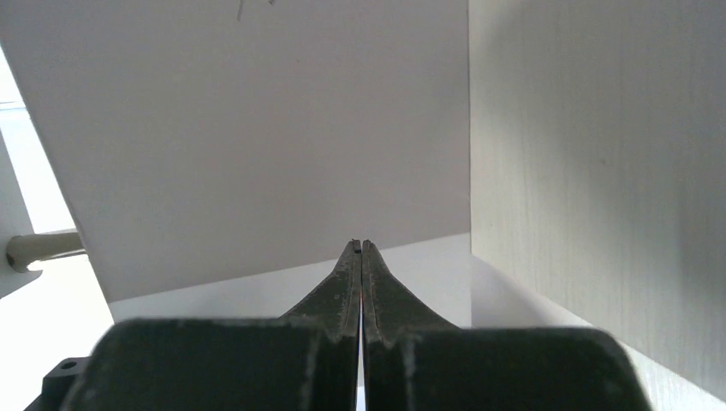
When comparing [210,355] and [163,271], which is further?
[163,271]

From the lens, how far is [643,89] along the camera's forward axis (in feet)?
0.292

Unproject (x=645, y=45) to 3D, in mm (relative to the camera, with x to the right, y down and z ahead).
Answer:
(66, -38, 87)

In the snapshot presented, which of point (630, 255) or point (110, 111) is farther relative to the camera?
point (110, 111)

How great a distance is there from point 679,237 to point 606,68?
4.7 cm

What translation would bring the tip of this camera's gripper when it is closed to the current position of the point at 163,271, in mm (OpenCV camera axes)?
(-103, 17, 40)

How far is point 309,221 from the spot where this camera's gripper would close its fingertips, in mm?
60

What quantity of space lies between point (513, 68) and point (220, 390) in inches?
5.54

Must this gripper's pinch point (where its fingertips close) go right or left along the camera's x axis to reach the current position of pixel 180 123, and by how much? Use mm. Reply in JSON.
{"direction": "left", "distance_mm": 89}

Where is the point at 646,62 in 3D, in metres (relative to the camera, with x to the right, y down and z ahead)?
(0.067, -0.034, 0.087)

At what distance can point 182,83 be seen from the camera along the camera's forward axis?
0.579 ft

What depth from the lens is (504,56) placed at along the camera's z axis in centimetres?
13.9

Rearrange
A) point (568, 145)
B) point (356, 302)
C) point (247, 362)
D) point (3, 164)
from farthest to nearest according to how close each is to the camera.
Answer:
point (3, 164)
point (568, 145)
point (356, 302)
point (247, 362)

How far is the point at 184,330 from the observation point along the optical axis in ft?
0.108

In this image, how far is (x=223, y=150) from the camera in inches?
7.33

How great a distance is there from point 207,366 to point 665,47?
0.353 feet

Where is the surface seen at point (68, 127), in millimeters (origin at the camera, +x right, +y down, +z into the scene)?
(-134, -36, 165)

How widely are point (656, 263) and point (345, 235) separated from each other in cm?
14.0

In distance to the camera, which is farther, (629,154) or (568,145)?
(568,145)

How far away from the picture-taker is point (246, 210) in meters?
0.194

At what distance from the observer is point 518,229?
0.151 metres

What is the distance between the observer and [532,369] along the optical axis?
0.102 feet

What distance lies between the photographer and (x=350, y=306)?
0.274ft

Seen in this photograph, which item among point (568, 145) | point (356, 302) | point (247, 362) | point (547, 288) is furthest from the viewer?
point (547, 288)

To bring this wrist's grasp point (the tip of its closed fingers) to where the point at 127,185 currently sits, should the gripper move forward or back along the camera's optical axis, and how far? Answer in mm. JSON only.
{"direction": "forward", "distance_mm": 30}

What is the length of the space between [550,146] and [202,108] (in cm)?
15.6
